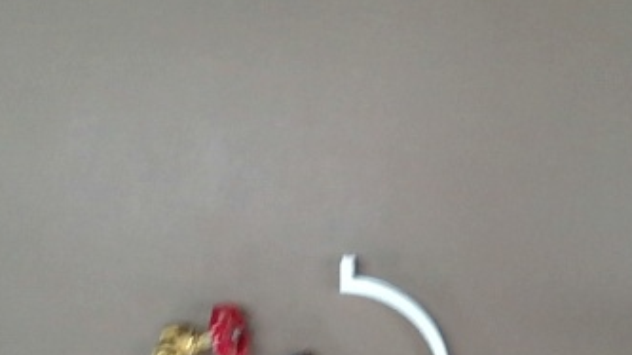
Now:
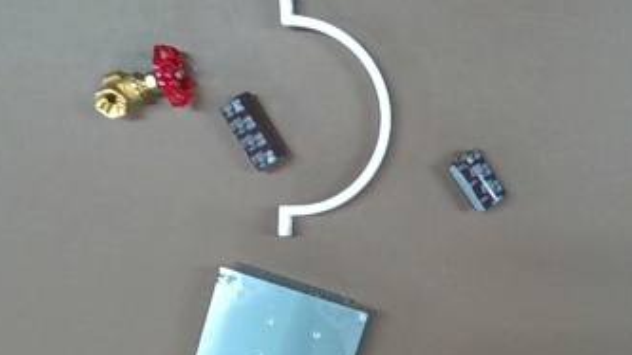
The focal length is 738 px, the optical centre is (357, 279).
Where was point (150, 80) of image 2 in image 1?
[207, 339]
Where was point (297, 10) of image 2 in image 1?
[358, 272]
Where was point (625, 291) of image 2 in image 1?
out of view
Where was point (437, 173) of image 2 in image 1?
out of view
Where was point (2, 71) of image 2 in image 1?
[65, 317]
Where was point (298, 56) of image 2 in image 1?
[358, 316]
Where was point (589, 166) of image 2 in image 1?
out of view
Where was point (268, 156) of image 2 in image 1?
out of view
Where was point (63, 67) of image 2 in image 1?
[124, 316]
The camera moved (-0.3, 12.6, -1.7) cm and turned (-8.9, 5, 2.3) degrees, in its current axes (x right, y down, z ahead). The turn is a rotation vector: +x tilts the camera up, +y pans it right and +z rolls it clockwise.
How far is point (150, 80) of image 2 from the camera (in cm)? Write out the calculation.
Same point in image 1: (207, 339)
Lens distortion: small
Corrected for the turn = (207, 339) rotated by (8.9, -5, -2.3) degrees = (139, 232)
Shift in y = 232 - 80 = 152 px
Pixels from centre = 232 - 279 = -47 px
Depth = (focal length × move down - pixels from centre × move ahead) / shift = (738 × 12.6 - (-47) × (-1.7)) / 152 = (9298.8 - 79.9) / 152 = 9218.9 / 152 = 60.7 cm
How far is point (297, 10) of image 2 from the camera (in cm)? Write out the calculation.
Same point in image 1: (358, 272)
Lens distortion: small
Corrected for the turn = (358, 272) rotated by (8.9, -5, -2.3) degrees = (290, 157)
Shift in y = 157 - 10 = 147 px
Pixels from centre = 157 - 279 = -122 px
Depth = (focal length × move down - pixels from centre × move ahead) / shift = (738 × 12.6 - (-122) × (-1.7)) / 147 = (9298.8 - 207.4) / 147 = 9091.4 / 147 = 61.8 cm
